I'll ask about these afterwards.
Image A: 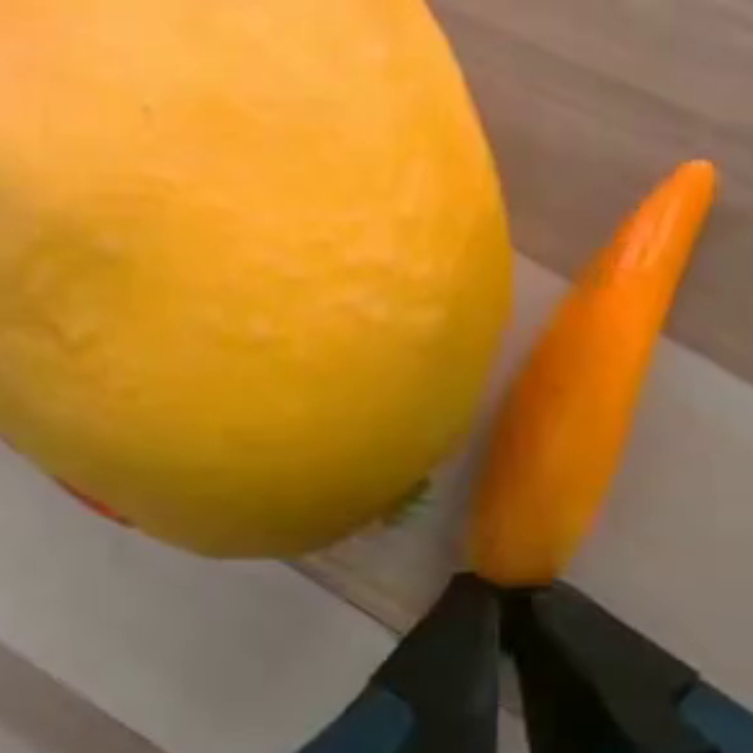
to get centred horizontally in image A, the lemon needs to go right.
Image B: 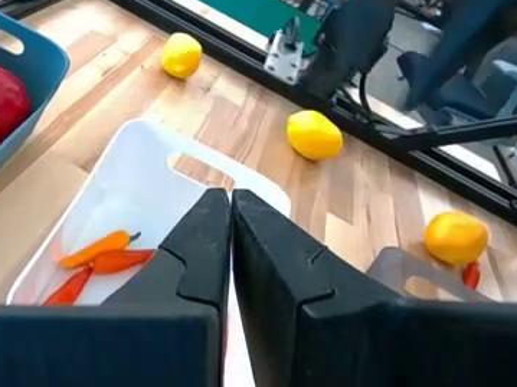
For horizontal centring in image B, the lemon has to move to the left.
